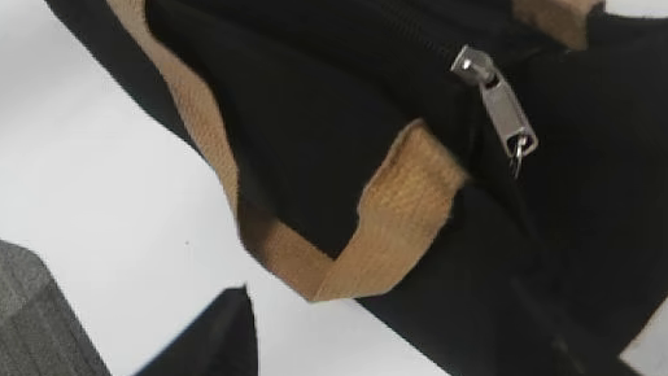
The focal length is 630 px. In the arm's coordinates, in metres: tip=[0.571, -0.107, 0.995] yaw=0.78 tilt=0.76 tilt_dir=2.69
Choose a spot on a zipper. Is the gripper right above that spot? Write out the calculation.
Zipper: at (472, 65)
Spot straight below the gripper: (474, 361)
Error right in the picture ≈ 0.017 m
Error up in the picture ≈ 0.071 m
Picture right, in the arm's axes = (cos(yaw), sin(yaw)) = (cos(0.78), sin(0.78)) = (0.711, 0.703)
Picture up, in the arm's axes = (-sin(yaw), cos(yaw)) = (-0.703, 0.711)
Move = error right × picture right + error up × picture up = 0.017 × (0.711, 0.703) + 0.071 × (-0.703, 0.711) = (-0.038, 0.062) m
New position = tip + move = (0.571, -0.107) + (-0.038, 0.062) = (0.533, -0.045) m
Distance to move = √((-0.038)² + 0.062²) = 0.073 m
Lined up (within 0.02 m)? 0.073 ≥ 0.02, so no
